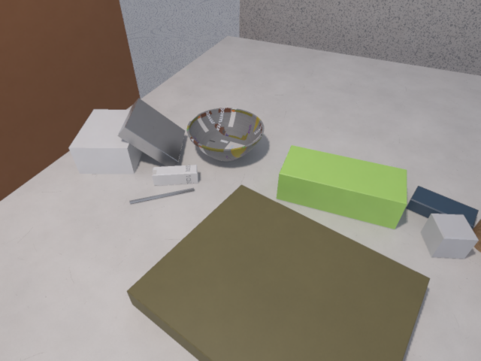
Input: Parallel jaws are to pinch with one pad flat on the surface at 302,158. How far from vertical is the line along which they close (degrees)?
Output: ~0 deg
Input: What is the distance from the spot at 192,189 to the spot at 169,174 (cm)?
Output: ~3.3 cm
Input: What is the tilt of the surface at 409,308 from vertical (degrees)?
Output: ~90 deg
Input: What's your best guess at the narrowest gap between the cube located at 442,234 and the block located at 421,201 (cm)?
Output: ~0.7 cm
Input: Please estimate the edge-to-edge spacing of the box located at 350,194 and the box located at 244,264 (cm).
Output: ~2.3 cm
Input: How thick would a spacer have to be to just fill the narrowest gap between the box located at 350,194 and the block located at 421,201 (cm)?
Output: ~1.1 cm
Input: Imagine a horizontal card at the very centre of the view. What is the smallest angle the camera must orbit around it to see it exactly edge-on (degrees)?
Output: ~42 deg
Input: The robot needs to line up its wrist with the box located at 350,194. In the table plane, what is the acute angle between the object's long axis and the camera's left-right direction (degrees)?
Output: ~20 deg
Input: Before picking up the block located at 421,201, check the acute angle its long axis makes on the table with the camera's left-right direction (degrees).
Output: ~38 deg
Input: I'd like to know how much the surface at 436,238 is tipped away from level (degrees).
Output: ~90 deg
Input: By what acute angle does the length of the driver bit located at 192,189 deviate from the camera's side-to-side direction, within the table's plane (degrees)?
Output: ~17 deg
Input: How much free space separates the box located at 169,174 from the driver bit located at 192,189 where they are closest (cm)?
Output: ~1.0 cm
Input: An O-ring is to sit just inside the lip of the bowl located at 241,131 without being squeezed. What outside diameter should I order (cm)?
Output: ~9.3 cm
